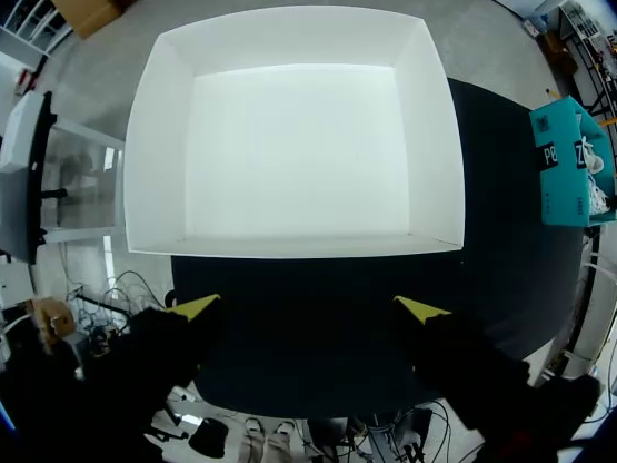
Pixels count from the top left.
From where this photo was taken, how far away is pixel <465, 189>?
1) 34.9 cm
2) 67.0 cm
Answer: 1
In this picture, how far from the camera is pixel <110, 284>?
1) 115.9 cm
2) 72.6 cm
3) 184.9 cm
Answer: 1
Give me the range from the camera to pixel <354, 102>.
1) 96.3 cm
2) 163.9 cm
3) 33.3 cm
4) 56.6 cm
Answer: 3
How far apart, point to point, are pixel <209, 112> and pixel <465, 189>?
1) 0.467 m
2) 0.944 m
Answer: 1
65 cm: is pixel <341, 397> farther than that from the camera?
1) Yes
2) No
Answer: 2
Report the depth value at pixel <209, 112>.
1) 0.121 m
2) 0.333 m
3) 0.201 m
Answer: 2
